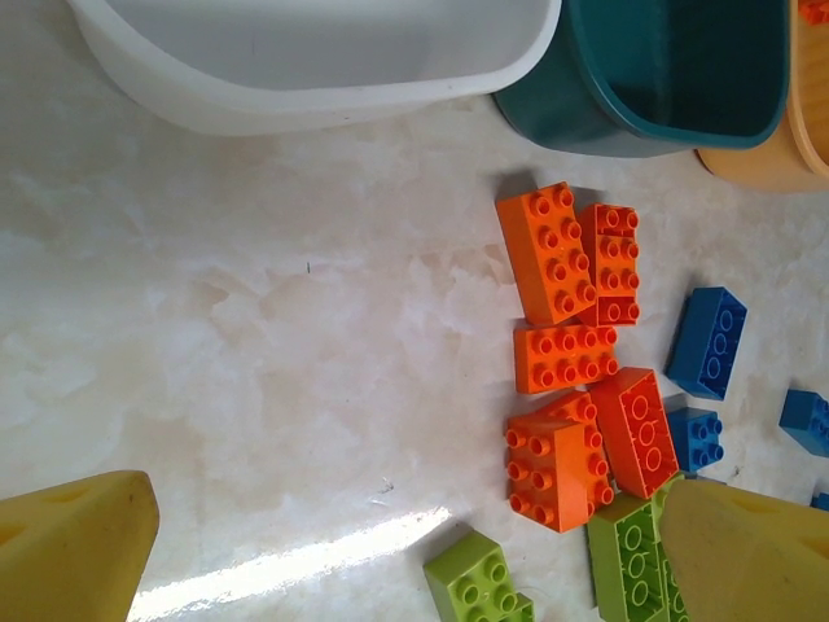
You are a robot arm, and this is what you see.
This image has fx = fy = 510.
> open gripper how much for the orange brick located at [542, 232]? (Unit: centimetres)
3.5 cm
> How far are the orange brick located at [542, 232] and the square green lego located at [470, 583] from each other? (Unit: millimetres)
159 mm
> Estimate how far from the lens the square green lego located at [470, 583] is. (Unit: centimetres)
21.5 cm
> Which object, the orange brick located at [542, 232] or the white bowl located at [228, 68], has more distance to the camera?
the orange brick
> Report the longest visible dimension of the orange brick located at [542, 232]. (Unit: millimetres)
61 mm
